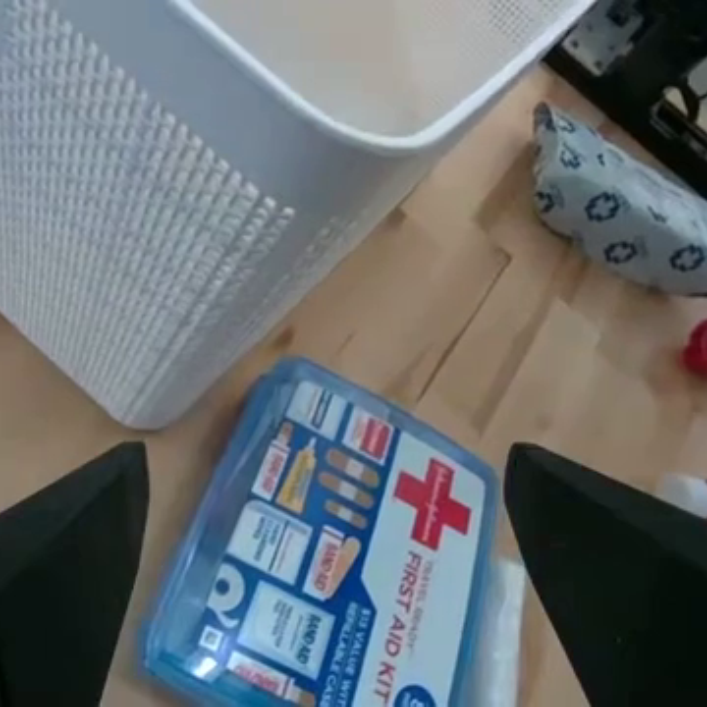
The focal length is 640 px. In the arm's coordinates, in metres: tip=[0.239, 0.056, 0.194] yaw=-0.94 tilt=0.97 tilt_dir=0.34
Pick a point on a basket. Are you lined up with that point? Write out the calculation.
Basket: pixel (142, 156)
Going straight down, the gripper lands at: (112, 642)
Offset right in the image ≈ -0.037 m (measured parallel to the ground, though from here the point appears right of the landing spot)
Offset up in the image ≈ 0.097 m
Image right, in the arm's axes = (cos(yaw), sin(yaw)) = (cos(-0.94), sin(-0.94)) = (0.590, -0.808)
Image up, in the arm's axes = (-sin(yaw), cos(yaw)) = (0.808, 0.590)
Move = offset right × image right + offset up × image up = -0.037 × (0.590, -0.808) + 0.097 × (0.808, 0.590) = (0.057, 0.087) m
Goal = tip + move = (0.239, 0.056) + (0.057, 0.087) = (0.296, 0.143) m
Distance to move = √(0.057² + 0.087²) = 0.104 m
Lined up (within 0.02 m)? 0.104 ≥ 0.02, so no
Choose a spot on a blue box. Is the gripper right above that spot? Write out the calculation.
Blue box: pixel (317, 611)
Going straight down, the gripper lands at: (112, 642)
Offset right in the image ≈ 0.076 m
Offset up in the image ≈ 0.010 m
Image right, in the arm's axes = (cos(yaw), sin(yaw)) = (cos(-0.94), sin(-0.94)) = (0.590, -0.808)
Image up, in the arm's axes = (-sin(yaw), cos(yaw)) = (0.808, 0.590)
Move = offset right × image right + offset up × image up = 0.076 × (0.590, -0.808) + 0.010 × (0.808, 0.590) = (0.053, -0.056) m
Goal = tip + move = (0.239, 0.056) + (0.053, -0.056) = (0.292, 0.000) m
Distance to move = √(0.053² + (-0.056)²) = 0.077 m
Lined up (within 0.02 m)? 0.077 ≥ 0.02, so no
